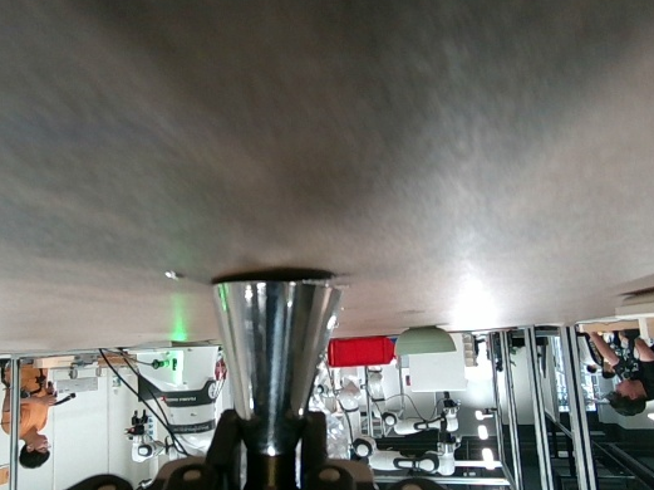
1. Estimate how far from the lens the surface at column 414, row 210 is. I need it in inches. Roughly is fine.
approximately 3 inches
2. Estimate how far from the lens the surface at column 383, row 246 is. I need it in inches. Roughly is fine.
approximately 4 inches
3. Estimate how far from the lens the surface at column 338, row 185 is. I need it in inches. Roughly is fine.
approximately 3 inches
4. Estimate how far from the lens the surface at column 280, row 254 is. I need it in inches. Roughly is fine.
approximately 4 inches
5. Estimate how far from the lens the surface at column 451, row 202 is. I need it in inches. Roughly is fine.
approximately 3 inches
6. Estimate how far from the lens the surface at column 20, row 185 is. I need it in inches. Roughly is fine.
approximately 2 inches
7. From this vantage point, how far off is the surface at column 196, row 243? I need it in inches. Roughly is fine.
approximately 4 inches
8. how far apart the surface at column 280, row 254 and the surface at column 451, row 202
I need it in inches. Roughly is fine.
approximately 2 inches
